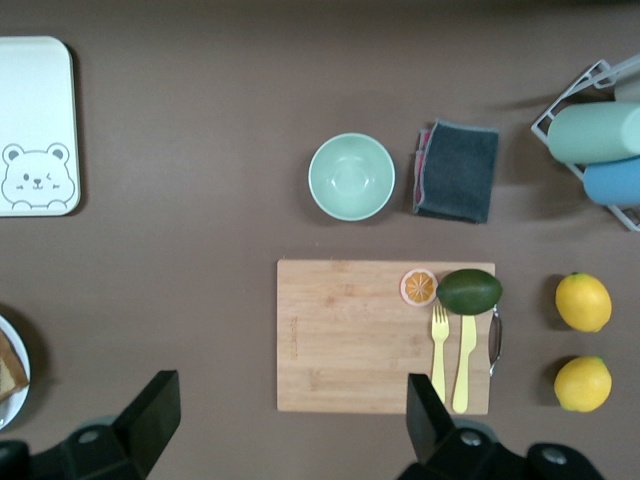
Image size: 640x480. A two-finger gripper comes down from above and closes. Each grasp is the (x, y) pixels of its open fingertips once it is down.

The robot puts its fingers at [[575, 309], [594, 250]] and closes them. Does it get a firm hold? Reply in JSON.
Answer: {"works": false, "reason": "finger_hits_object"}

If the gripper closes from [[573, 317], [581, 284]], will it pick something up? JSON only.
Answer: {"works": false, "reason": "too_narrow"}

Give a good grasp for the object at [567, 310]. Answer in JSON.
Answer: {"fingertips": [[575, 331], [588, 272]]}

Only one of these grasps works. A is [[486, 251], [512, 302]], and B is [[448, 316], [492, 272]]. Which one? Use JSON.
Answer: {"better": "B", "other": "slips"}

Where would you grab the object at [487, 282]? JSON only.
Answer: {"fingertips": [[454, 263], [479, 316]]}

